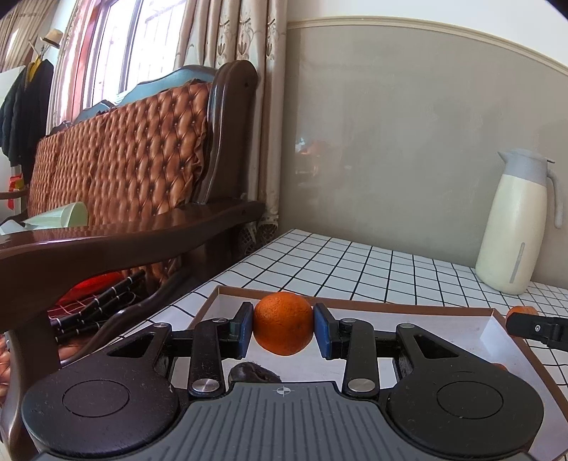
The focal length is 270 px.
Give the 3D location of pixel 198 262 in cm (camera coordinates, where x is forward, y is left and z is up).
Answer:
(50.3, 16.7, -3.5)

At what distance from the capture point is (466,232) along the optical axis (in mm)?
496

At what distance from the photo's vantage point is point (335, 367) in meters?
0.226

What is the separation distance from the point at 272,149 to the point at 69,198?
794 millimetres

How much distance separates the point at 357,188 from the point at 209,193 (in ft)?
1.074

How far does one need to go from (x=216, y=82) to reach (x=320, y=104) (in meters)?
0.247

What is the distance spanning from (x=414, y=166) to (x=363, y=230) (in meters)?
0.192

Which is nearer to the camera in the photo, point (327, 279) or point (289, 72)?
point (327, 279)

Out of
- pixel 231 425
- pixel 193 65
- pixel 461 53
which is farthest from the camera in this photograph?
pixel 193 65

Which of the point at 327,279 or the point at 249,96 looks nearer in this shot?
the point at 327,279

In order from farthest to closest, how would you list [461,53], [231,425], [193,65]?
[193,65]
[461,53]
[231,425]

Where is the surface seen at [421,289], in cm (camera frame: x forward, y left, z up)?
(38.9, -22.4, -7.2)

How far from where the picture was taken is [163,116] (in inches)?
21.07

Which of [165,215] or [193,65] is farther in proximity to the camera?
[193,65]

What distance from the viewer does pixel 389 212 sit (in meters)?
0.567

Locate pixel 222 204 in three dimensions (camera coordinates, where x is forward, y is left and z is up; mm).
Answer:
(512, 121, 80)

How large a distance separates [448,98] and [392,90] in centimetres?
13.2

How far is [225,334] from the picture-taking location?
4.01 inches

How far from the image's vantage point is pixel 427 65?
429 mm

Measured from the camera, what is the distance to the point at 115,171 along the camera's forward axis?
23.96 inches

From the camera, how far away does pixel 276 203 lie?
65.0cm

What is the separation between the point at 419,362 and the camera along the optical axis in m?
0.066

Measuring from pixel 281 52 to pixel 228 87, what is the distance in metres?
0.188
